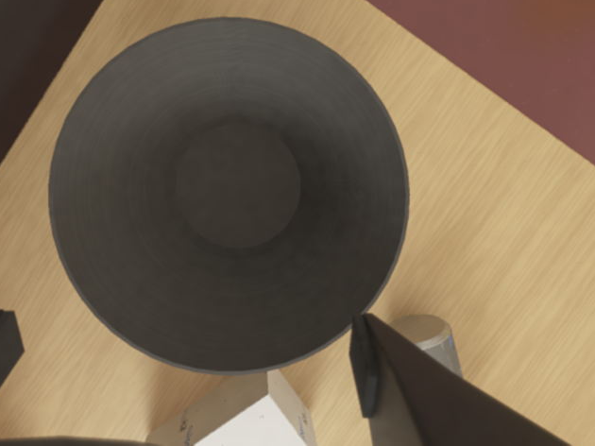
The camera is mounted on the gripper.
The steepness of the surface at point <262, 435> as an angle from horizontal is 0 deg.
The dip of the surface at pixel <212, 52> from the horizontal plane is 67 deg.
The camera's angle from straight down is 11 deg.
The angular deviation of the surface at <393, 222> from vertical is 19 deg.
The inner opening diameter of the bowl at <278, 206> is 242 mm.
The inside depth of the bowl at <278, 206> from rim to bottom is 127 mm.
